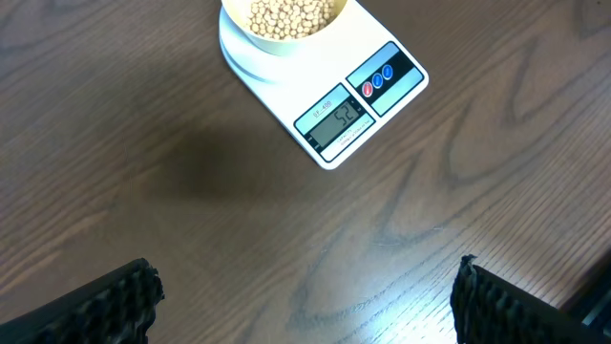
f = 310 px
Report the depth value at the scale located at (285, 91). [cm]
Close to 32.0 cm.
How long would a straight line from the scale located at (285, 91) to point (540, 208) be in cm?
28.9 cm
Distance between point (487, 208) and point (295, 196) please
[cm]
approx 19.8 cm
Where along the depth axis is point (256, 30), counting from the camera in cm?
Somewhere near 29.6 cm.
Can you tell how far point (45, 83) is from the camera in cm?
I'd say 35.5 cm.
